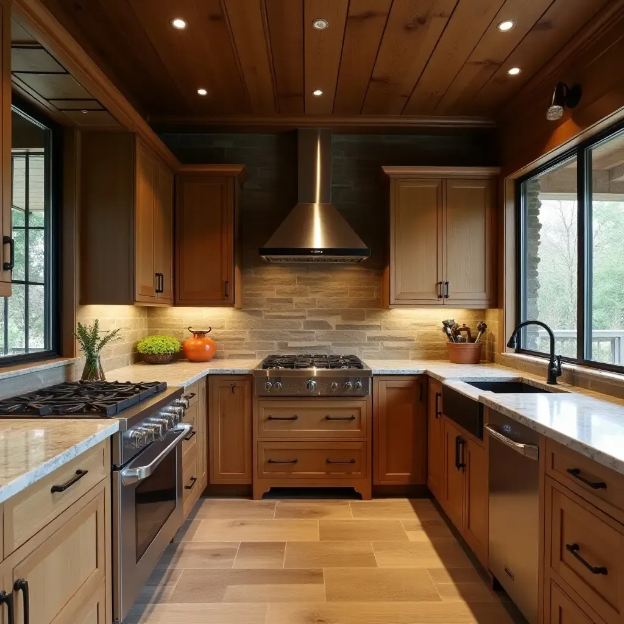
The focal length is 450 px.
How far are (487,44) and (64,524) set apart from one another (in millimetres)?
3035

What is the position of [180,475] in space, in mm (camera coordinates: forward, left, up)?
(2473, 726, -901)

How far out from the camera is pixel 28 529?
1.16 metres

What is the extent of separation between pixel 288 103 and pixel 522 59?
158cm

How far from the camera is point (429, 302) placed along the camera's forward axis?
3.51 m

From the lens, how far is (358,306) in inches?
151

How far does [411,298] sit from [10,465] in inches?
113

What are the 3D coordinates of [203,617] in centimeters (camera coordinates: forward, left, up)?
(195, 47, -134)

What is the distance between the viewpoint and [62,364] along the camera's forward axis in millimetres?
2457

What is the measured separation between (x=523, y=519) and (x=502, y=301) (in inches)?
77.3

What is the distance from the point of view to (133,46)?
102 inches

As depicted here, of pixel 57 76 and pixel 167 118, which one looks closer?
pixel 57 76

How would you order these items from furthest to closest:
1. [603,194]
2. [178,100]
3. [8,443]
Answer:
[178,100] > [603,194] > [8,443]

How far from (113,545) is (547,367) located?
97.8 inches

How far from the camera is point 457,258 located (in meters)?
3.51

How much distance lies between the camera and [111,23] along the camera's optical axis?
2367 mm

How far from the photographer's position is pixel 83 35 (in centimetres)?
247

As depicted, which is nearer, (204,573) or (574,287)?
(204,573)

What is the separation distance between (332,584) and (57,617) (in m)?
1.31

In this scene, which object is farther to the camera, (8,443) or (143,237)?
(143,237)

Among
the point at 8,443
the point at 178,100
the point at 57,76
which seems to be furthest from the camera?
the point at 178,100

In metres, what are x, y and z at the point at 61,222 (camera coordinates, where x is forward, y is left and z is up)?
(2.63, 1.47, 0.53)

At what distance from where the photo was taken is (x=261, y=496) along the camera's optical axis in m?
3.18
